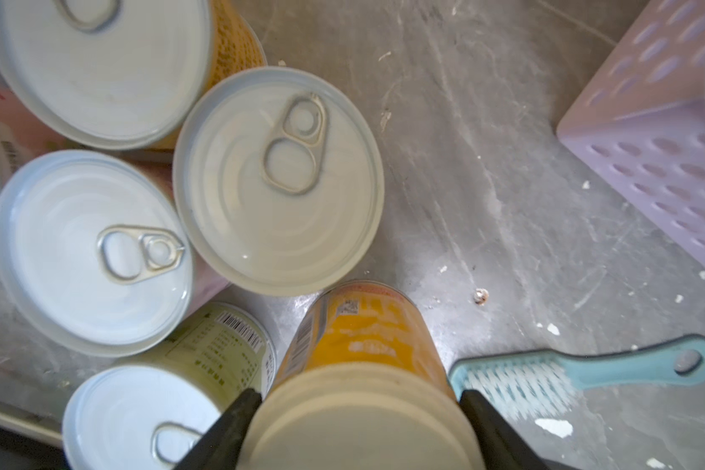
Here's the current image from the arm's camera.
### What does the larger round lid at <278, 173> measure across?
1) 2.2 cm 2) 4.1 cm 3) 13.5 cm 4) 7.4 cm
4)

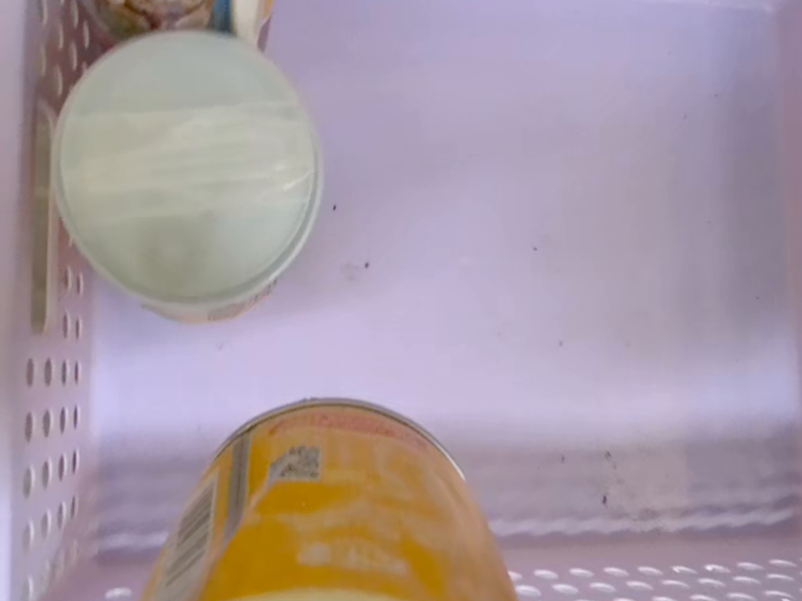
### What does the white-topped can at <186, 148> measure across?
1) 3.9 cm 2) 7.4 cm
2)

